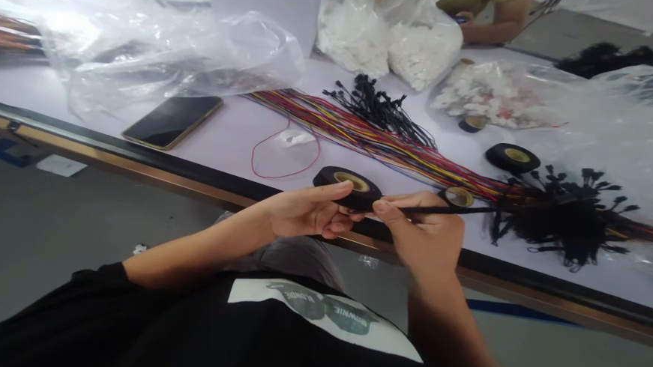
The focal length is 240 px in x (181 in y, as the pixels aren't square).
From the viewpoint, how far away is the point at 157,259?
0.21 meters

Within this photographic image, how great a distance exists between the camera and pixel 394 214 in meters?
0.22

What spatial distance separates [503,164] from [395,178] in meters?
0.23

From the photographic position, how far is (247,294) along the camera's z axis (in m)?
0.18

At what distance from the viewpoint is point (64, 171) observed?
89.0 centimetres

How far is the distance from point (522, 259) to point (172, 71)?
0.64 m

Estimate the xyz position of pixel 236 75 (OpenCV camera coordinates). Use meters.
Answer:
(-0.158, -0.250, 0.400)

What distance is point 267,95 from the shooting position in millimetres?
431

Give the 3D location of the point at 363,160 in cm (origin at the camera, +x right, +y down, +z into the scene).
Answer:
(5.5, -4.7, 39.1)

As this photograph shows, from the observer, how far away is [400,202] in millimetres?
224

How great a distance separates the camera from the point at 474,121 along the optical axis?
0.52 metres

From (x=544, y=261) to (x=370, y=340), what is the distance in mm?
316

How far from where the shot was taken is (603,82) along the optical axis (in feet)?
1.57

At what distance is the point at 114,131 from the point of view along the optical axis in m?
0.30

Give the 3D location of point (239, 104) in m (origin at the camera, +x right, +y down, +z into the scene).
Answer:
(-0.155, -0.186, 0.406)
